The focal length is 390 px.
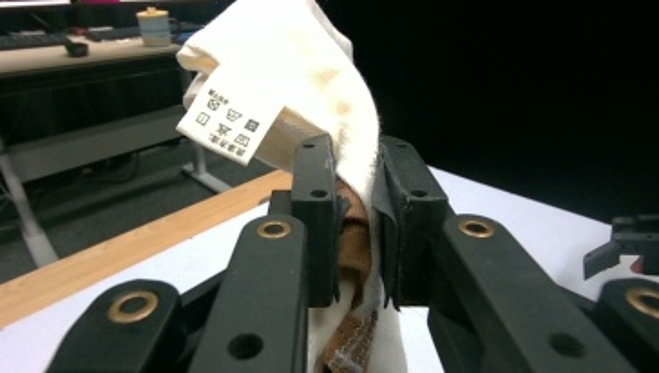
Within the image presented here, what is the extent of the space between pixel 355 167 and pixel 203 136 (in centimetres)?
3.5

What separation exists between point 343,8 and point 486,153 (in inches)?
27.37

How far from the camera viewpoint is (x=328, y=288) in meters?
0.080

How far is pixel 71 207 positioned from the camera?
1.773 meters

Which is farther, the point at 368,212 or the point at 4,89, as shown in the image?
the point at 4,89

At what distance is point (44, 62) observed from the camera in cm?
104.6

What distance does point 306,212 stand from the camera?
0.075 metres

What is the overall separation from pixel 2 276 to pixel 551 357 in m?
1.832

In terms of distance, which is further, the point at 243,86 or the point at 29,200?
the point at 29,200

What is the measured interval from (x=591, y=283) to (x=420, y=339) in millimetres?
221

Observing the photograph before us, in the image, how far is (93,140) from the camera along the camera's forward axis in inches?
61.83

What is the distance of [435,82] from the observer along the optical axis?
110.5cm

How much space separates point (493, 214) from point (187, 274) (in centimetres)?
40.8

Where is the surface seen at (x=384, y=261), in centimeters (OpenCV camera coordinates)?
(1.2, 1.7, 8.9)

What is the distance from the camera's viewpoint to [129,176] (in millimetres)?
2052

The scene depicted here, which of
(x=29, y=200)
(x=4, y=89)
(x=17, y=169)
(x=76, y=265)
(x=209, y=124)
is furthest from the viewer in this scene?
(x=29, y=200)

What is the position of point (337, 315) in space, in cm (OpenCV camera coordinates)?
(0.2, 2.8, 8.6)

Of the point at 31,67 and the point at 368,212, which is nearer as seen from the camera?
the point at 368,212

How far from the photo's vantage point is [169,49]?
1.248 metres

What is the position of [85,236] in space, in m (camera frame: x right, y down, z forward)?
(-0.998, 0.204, 1.589)

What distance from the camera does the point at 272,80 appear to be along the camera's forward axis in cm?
9.3

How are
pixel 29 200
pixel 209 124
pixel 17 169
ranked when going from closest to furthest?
pixel 209 124 < pixel 17 169 < pixel 29 200

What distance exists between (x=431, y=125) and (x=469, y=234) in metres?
1.128
